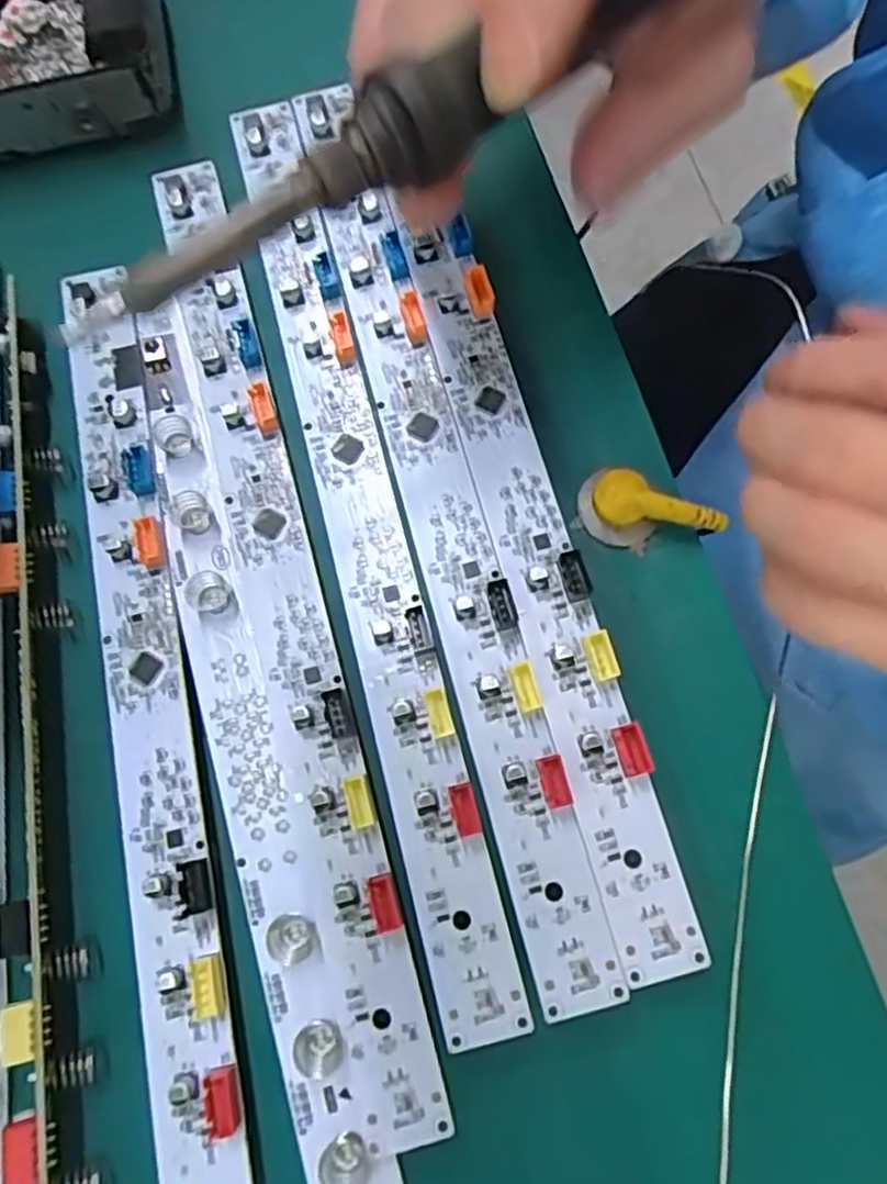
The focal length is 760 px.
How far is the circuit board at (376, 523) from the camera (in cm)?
21.8
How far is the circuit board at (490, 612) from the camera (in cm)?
21.7
